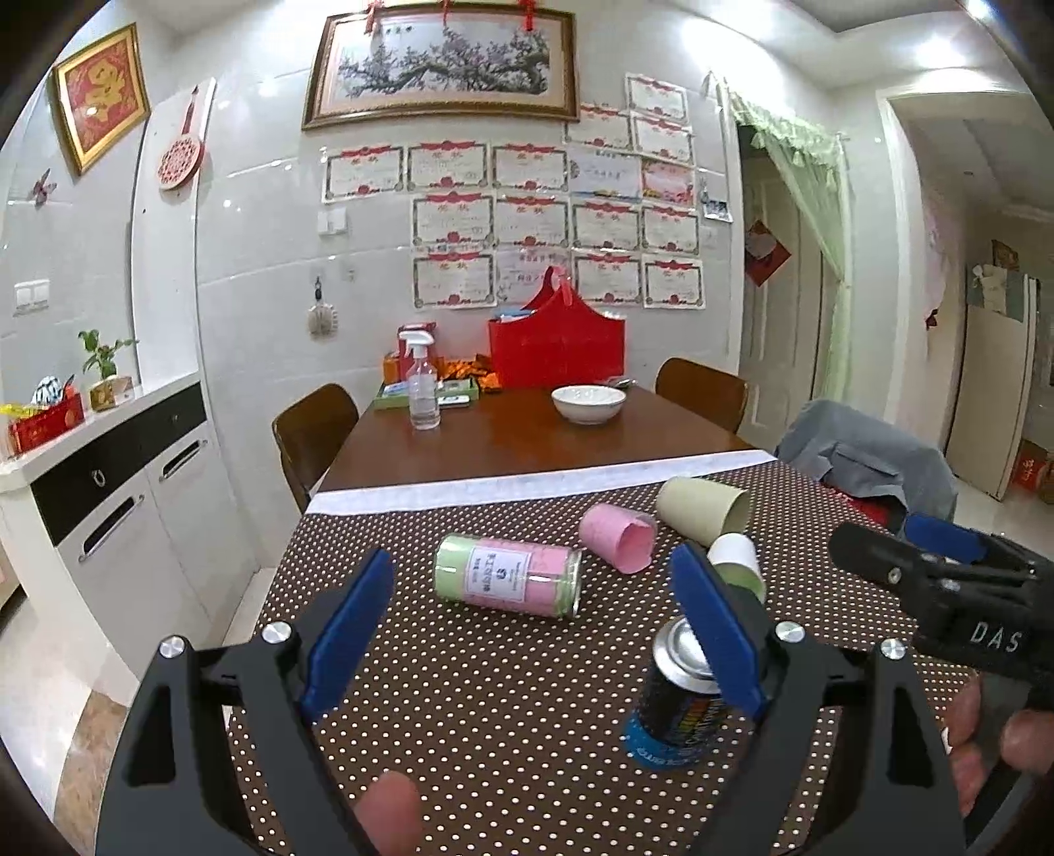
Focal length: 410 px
[request] Which way, left or right, should the view swing so the shot moves off the grey jacket seen at (x=836, y=444) and onto the pink plastic cup seen at (x=620, y=536)?
[reply] Left
[request] If you set aside whichever of the pink plastic cup seen at (x=620, y=536) and the grey jacket seen at (x=836, y=444) is farther from the camera, is the pink plastic cup seen at (x=620, y=536) what remains?
[reply] Yes
[request] Where, left or right, would the grey jacket seen at (x=836, y=444) be in a top-bottom flipped copy of the picture?
[reply] Right
